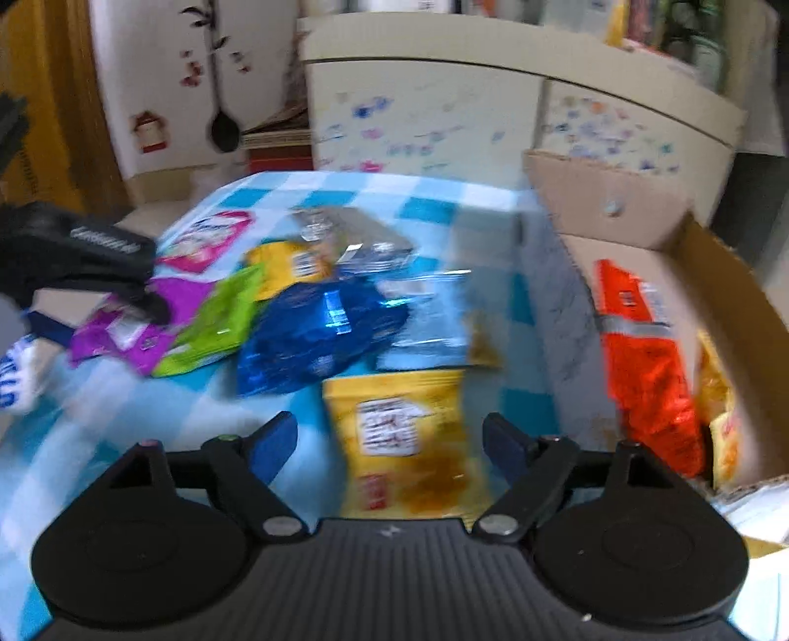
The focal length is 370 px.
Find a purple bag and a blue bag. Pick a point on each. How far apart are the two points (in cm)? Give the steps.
Purple bag: pixel (128, 331), depth ≈ 18.2 cm
Blue bag: pixel (316, 336), depth ≈ 17.5 cm
Offset across the image ≈ 12.3 cm
Depth offset = 18.2 − 17.5 = 0.7 cm
Total distance = √(offset across the image² + depth offset²) = √(12.3² + 0.7²) = 12.3 cm
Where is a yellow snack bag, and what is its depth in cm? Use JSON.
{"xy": [405, 434], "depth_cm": 13.8}
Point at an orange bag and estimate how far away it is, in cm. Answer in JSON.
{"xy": [646, 365], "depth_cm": 10.8}
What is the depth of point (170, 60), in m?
0.715
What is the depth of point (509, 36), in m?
0.270
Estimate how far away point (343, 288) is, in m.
0.190
